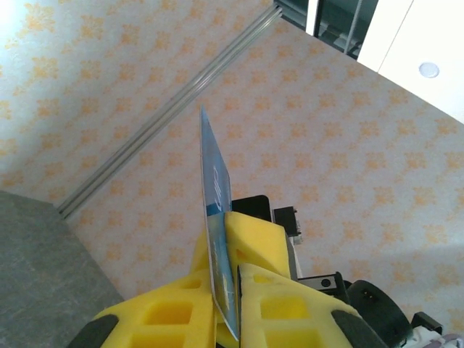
On the wrist camera, does the arm need to shift up or down to be pointed dead at the blue credit card?
A: down B: up
B
Along the gripper's pointing direction, would the blue credit card lie beyond a 69 mm advance?
A: Yes B: No
B
How much do the fingers need to go left or right to get in line with the blue credit card?
Left 8 mm.
